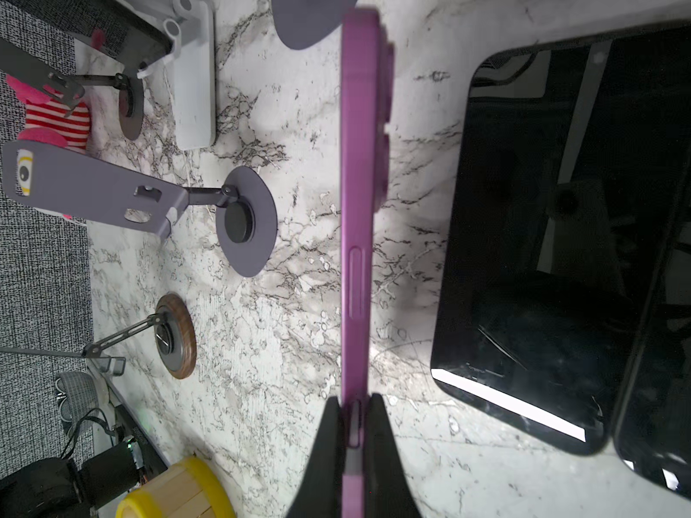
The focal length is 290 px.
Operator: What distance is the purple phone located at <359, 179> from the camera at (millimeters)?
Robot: 61
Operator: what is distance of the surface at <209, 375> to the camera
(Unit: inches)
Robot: 12.3
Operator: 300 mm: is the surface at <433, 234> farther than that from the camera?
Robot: no
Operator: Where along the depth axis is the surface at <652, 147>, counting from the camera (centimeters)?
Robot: 9.2
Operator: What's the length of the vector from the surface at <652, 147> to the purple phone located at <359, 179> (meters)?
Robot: 0.105
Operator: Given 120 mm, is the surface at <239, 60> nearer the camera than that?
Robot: no
